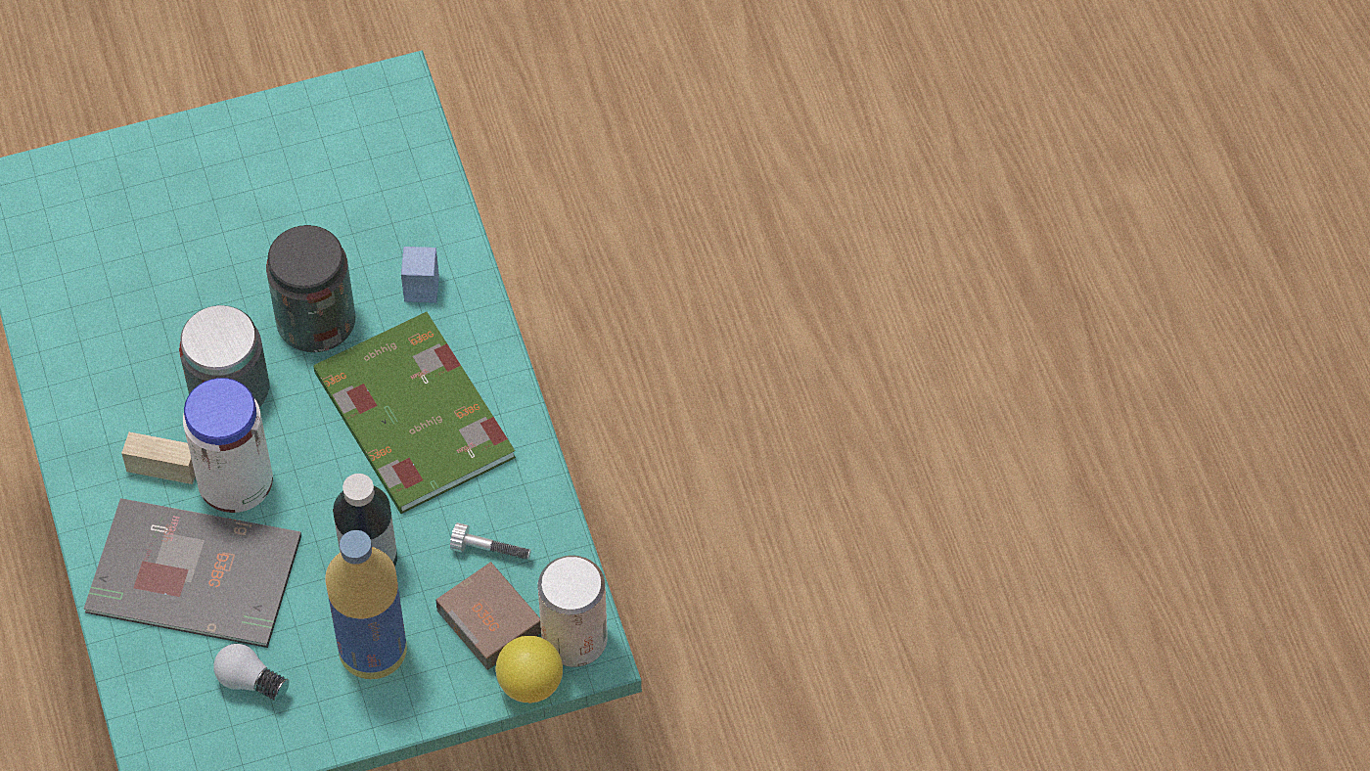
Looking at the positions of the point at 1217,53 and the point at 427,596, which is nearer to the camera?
the point at 427,596

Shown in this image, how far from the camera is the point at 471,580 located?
11.871ft

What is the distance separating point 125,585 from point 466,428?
38.6cm

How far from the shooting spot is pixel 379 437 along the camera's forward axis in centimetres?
371.9

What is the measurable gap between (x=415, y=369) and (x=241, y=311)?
0.646ft

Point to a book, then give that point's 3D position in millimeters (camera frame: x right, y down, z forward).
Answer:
(193, 572), at (-500, 191, 3643)

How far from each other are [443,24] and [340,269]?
3.881 ft

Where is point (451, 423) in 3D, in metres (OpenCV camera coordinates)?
(-0.243, 0.039, 3.728)

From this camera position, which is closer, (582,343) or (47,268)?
(47,268)

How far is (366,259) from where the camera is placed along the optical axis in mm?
3851

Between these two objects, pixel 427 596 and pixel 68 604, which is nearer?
pixel 427 596

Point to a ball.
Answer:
(528,669)

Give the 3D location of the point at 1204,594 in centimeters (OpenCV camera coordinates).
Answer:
(63.4, 25.5, 437.4)

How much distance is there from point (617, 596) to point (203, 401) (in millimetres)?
919

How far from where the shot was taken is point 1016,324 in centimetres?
457.5

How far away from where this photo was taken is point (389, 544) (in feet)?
11.85

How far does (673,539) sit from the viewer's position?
4.41 m

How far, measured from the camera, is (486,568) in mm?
3625

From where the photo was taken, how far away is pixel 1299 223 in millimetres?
4655
